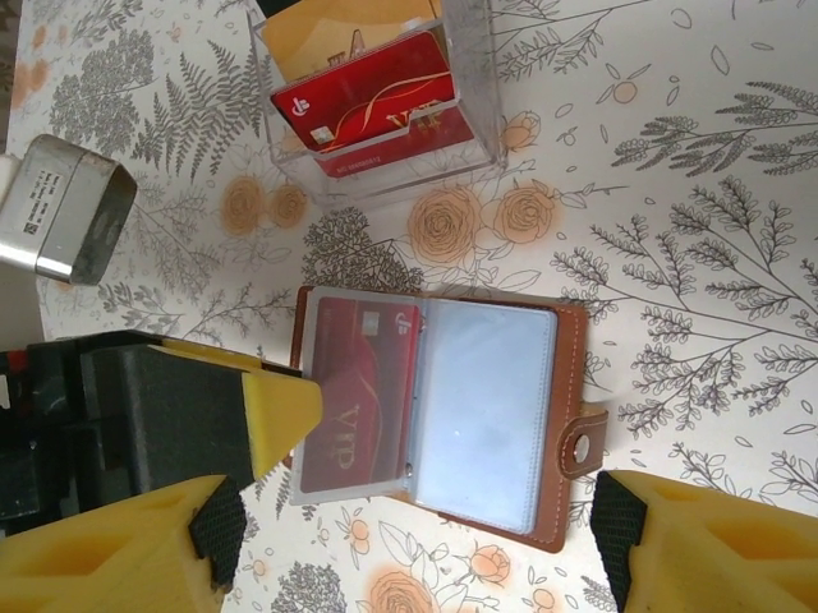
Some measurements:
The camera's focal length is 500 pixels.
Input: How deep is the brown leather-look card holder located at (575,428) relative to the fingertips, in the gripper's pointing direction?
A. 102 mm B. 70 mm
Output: B
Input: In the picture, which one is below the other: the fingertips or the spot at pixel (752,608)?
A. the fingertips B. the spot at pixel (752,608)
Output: B
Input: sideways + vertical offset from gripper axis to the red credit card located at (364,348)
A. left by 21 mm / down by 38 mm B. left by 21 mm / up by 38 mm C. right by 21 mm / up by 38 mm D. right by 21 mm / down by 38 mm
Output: A
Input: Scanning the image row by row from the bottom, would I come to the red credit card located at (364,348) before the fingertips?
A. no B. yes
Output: A
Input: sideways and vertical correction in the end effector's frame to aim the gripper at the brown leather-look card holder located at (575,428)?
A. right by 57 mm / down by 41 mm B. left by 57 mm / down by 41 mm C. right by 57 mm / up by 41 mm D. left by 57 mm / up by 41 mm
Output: A
